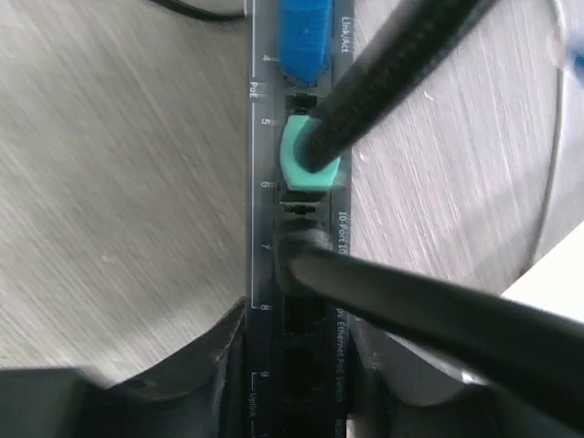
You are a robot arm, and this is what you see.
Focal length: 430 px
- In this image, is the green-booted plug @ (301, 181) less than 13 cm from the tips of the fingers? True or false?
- true
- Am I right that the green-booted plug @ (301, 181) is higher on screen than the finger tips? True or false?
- true
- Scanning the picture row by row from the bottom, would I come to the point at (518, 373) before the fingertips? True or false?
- true
